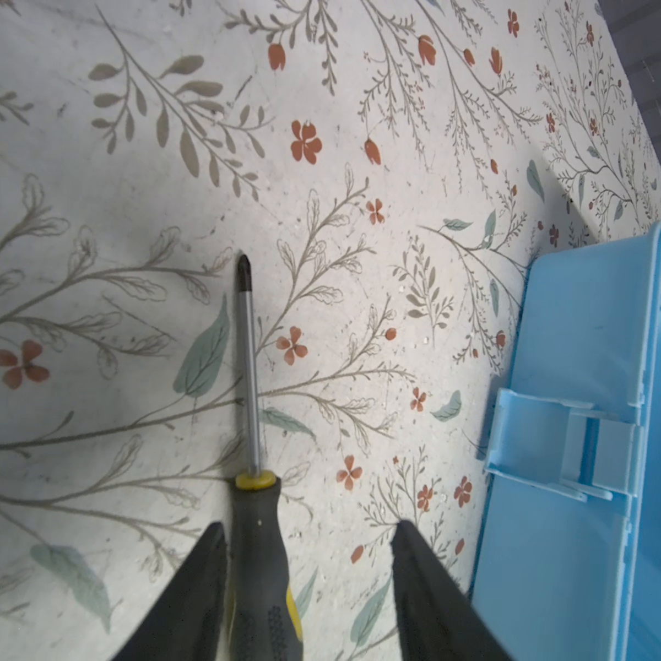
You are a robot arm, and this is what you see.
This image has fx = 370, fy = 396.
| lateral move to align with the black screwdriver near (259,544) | 1.6 cm left |
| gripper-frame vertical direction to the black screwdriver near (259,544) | down |
